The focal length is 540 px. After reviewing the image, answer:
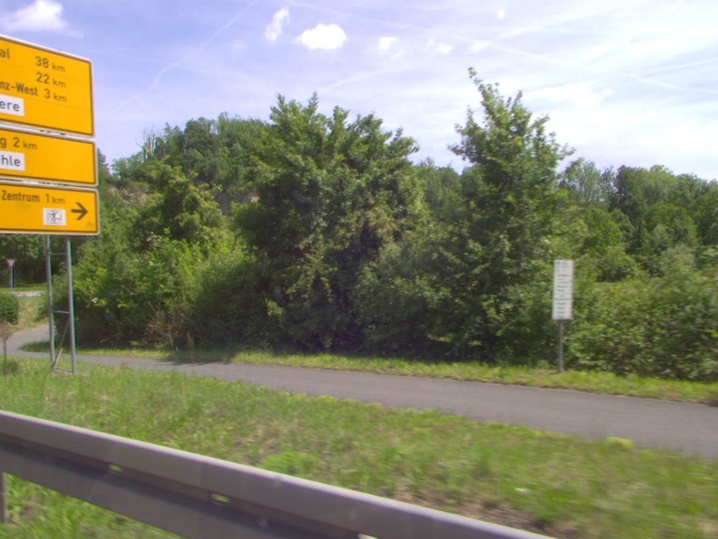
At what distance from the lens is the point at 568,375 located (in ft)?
27.7

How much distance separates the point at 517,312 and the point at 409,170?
6.61 meters

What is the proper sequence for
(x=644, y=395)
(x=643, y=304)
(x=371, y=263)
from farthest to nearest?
(x=371, y=263), (x=643, y=304), (x=644, y=395)

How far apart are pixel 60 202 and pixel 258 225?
6708mm

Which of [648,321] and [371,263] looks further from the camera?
[371,263]

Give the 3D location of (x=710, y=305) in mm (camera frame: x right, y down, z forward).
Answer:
(5701, 556, 8782)

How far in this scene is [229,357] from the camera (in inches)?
548

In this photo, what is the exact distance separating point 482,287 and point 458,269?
621 mm

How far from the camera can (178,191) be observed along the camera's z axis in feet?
70.1

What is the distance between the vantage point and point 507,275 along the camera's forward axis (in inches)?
428

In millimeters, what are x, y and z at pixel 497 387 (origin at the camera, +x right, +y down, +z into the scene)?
(2150, 1761, 8349)

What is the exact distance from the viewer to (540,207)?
11.7 m

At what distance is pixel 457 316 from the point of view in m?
10.9

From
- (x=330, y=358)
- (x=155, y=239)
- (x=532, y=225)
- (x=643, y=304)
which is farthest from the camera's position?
(x=155, y=239)

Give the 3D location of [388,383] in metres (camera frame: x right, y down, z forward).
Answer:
(0.49, 1.85, 9.10)

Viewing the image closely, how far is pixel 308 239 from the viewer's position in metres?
14.1

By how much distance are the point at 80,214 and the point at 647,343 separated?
36.0ft

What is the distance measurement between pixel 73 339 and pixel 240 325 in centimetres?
1275

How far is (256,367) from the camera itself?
12.0 metres

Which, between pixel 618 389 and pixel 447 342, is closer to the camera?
pixel 618 389

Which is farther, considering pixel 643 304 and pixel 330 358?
pixel 330 358

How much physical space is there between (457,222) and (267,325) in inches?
232

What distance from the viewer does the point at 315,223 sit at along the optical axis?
47.1 feet
